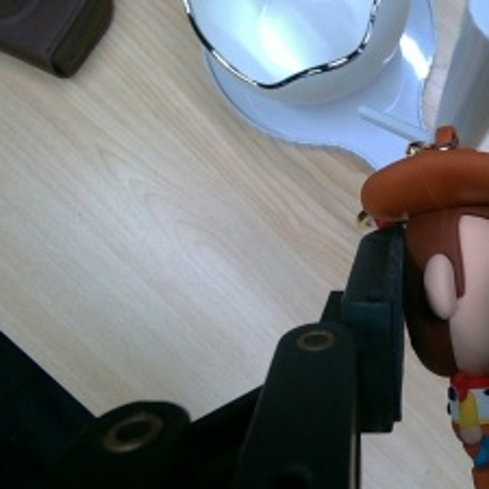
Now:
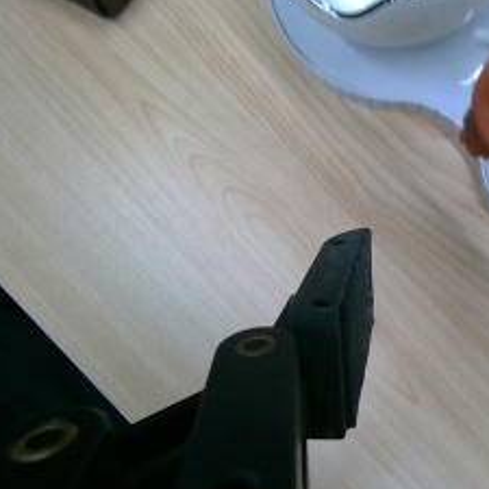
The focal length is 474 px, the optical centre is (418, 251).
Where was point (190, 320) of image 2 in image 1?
[151, 334]
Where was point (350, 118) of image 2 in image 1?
[281, 157]
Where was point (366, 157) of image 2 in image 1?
[296, 190]
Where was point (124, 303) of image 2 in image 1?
[93, 322]
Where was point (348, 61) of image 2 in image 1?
[276, 111]
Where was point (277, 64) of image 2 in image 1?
[216, 113]
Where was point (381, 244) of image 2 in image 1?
[312, 263]
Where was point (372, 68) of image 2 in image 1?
[297, 116]
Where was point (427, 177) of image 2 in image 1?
[348, 205]
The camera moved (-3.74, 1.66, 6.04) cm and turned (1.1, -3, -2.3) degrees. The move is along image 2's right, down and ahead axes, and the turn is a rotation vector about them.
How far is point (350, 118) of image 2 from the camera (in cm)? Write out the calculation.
Same point in image 1: (281, 157)
Lens distortion: small
With the camera's turn undone = (281, 157) rotated by (-1.1, 3, 2.3) degrees = (312, 163)
Parallax in y = 163 - 118 = 45 px
Pixels from centre = 163 - 251 = -88 px
Depth = (focal length * move down - pixels from centre * move ahead) / parallax = (474 * 1.66 - (-88) * 6.04) / 45 = (786.84 - (-531.52)) / 45 = 1318.36 / 45 = 29.3 cm
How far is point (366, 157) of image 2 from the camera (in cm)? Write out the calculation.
Same point in image 1: (296, 190)
Lens distortion: small
With the camera's turn undone = (296, 190) rotated by (-1.1, 3, 2.3) degrees = (325, 196)
Parallax in x = 325 - 366 = -41 px
Pixels from centre = 325 - 418 = -93 px
Depth = (focal length * move right - pixels from centre * move ahead) / parallax = (474 * (-3.74) - (-93) * 6.04) / (-41) = (-1772.76 - (-561.72)) / (-41) = -1211.04 / (-41) = 29.5 cm
